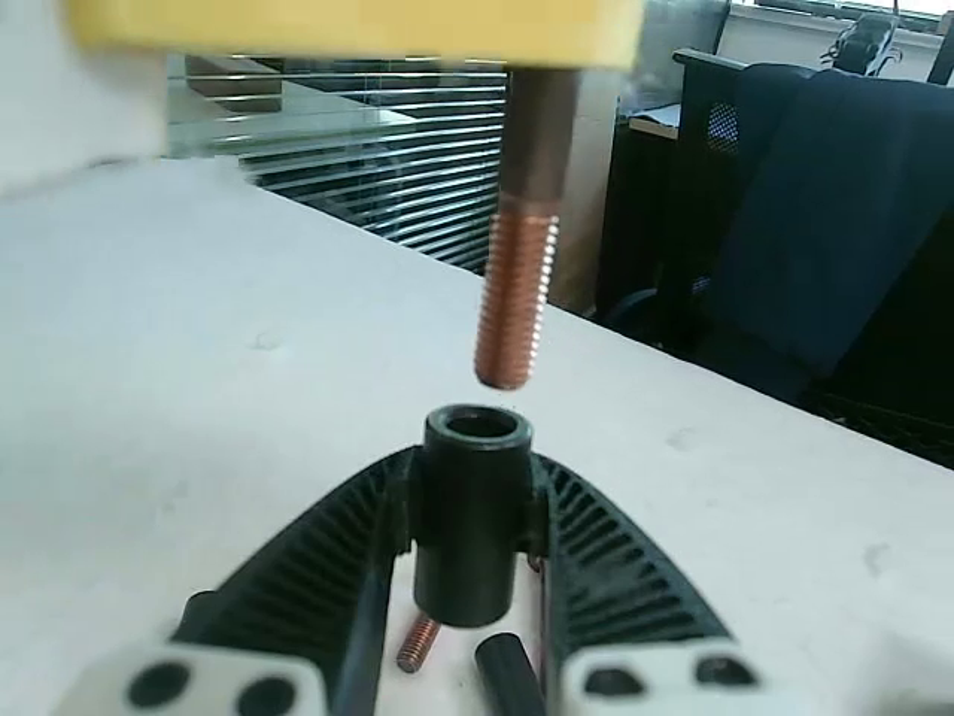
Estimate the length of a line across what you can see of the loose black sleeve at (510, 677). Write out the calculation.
Actual span ≈ 1.8 cm
Edges: (484, 686), (533, 671)
Apparent span = √((533 − 484)² + (686 − 671)²) = 51 px
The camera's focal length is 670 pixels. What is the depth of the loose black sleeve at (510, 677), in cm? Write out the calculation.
Depth = focal length × actual span / apparent span = 670 × 1.8 / 51 = 23.6 cm
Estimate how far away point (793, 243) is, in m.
0.48
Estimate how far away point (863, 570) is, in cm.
32.9
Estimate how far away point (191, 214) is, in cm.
58.2
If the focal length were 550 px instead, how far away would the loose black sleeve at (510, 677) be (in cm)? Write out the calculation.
Depth = focal length × actual span / apparent span = 550 × 1.8 / 51 = 19.4 cm
